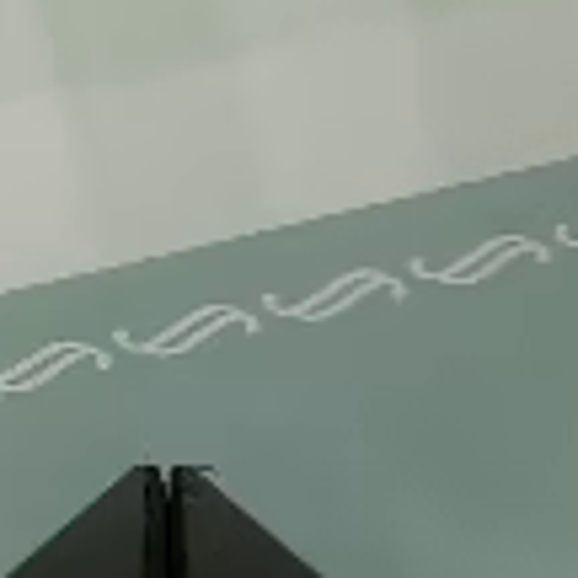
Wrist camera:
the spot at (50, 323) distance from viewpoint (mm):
286
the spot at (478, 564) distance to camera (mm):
319
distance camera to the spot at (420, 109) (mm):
294
